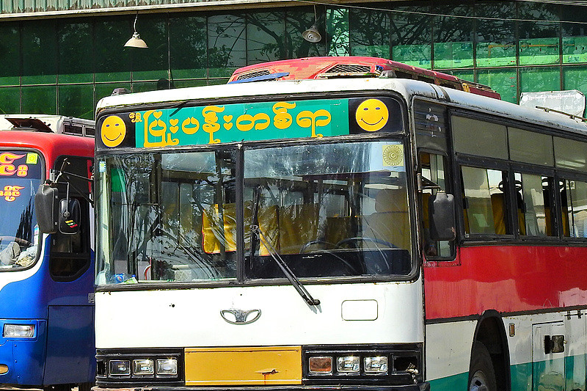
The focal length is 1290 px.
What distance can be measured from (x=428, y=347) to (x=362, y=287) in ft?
2.07

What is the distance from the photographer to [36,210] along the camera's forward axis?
10314mm

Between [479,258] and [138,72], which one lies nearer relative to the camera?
[479,258]

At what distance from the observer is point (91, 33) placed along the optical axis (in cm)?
3078

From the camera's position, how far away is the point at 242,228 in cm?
901

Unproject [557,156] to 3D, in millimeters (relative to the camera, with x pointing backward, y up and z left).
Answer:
(-12117, 363, -2464)

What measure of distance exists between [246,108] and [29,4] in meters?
22.4

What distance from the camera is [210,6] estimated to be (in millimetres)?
29471

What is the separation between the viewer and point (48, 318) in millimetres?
13247

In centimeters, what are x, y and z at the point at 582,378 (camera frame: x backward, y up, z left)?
(-1226, -174, -273)

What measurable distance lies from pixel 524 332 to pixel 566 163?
2186mm

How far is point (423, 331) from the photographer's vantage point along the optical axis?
876 cm

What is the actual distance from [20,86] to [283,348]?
23.9 m

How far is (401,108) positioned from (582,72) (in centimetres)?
2009

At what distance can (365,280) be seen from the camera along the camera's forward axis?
28.6 feet

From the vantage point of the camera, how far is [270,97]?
9157 millimetres

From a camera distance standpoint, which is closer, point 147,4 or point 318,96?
point 318,96

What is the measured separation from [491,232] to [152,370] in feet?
9.99

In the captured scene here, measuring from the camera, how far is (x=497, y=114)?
1078 centimetres

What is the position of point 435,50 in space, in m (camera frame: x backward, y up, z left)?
(-28.86, 3.23, -3.17)

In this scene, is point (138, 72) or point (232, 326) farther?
point (138, 72)
